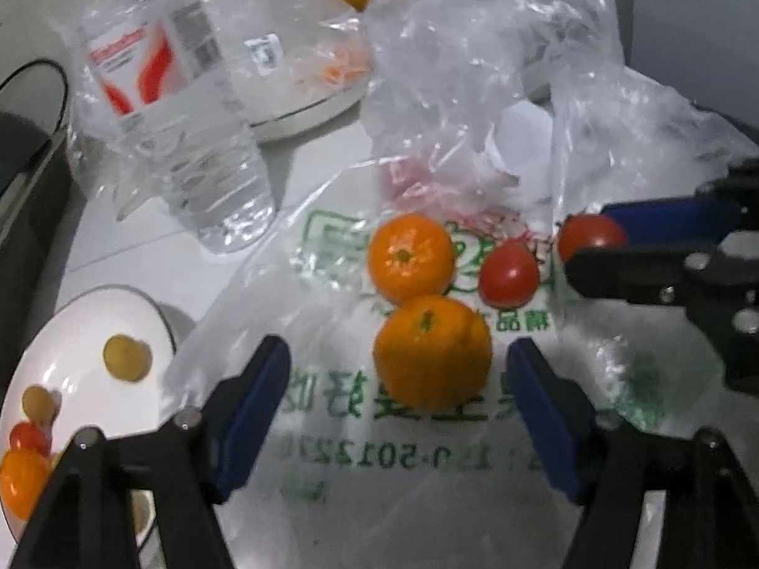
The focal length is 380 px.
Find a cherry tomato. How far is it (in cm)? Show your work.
Pixel: (509, 273)
Edges: (509, 242), (509, 309)
Apparent span = 309 − 242 = 67 px
Real span ≈ 3.0 cm
Distance from the camera = focal length × real span ÷ apparent span = 380 × 3.0 ÷ 67 = 17.0 cm
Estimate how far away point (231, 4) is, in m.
0.232
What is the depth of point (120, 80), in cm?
13.9
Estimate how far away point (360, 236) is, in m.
0.195
